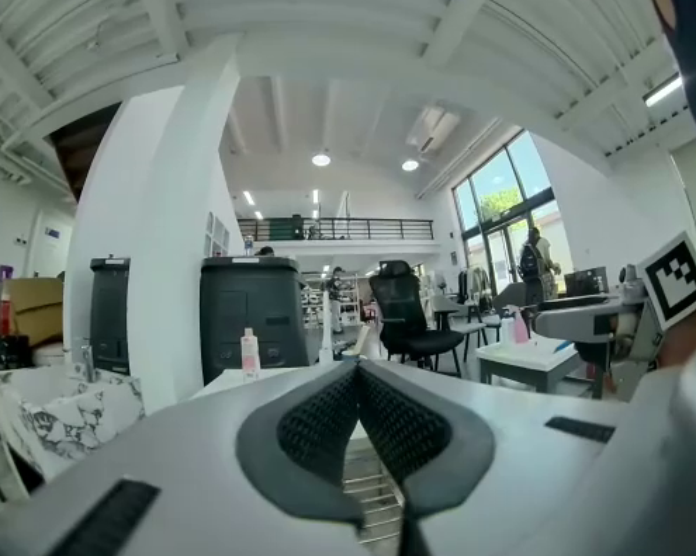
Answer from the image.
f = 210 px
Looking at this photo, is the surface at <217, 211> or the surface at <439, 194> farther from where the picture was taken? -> The surface at <439, 194> is further.
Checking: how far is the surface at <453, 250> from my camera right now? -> Roughly 613 cm.
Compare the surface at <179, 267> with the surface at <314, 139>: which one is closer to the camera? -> It looks like the surface at <179, 267> is nearer.
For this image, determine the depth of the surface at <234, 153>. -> The surface at <234, 153> sits about 559 cm away.
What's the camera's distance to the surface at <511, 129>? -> The depth is 344 cm.
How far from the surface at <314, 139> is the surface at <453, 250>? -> 548 cm or so.
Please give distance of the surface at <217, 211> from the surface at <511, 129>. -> That's roughly 608 cm.
